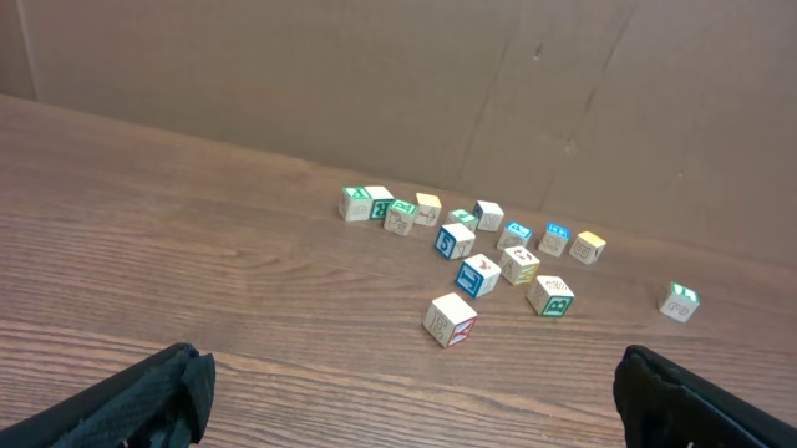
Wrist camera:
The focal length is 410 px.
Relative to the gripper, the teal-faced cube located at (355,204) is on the left.
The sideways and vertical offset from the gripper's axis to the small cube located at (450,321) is 4.2 cm right and 14.7 cm down.
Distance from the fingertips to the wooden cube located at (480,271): 32.3 cm.
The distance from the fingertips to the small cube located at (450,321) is 24.8 cm.
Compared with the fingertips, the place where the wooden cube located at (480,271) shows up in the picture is higher.
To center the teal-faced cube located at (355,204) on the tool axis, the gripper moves 5.3 cm left and 11.8 cm down.
